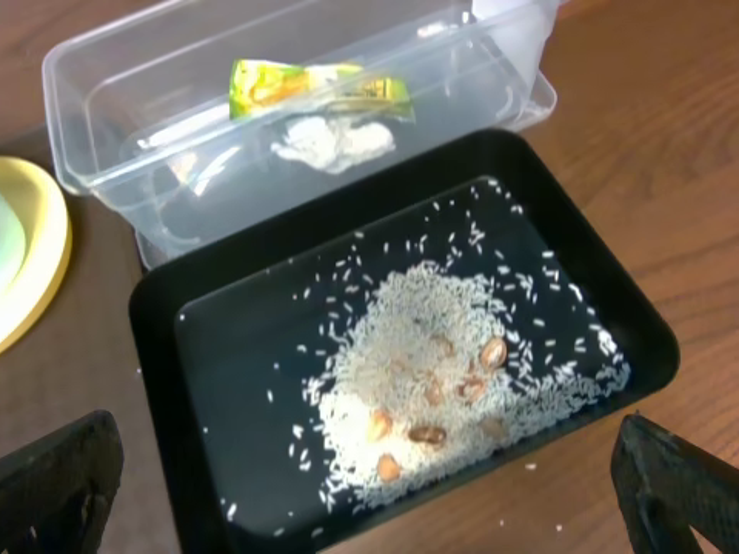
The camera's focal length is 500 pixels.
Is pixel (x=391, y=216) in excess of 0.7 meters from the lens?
No.

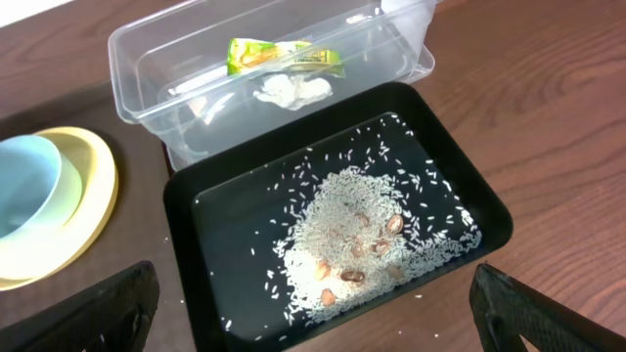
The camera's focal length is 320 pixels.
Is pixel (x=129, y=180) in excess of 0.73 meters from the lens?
No.

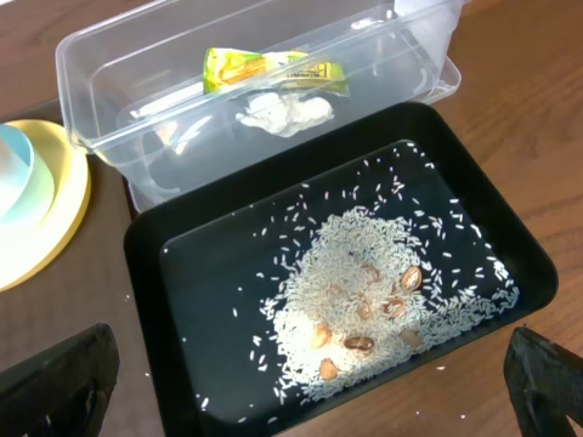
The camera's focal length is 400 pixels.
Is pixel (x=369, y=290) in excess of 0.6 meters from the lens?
No.

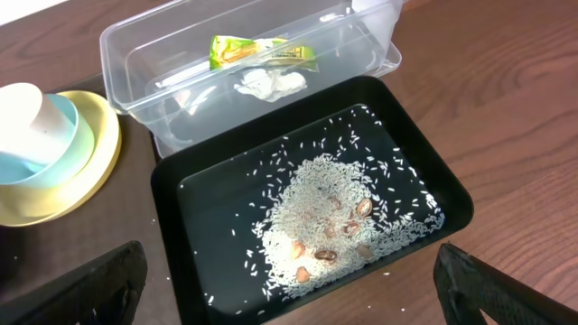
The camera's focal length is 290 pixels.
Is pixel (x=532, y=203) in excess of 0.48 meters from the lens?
No.

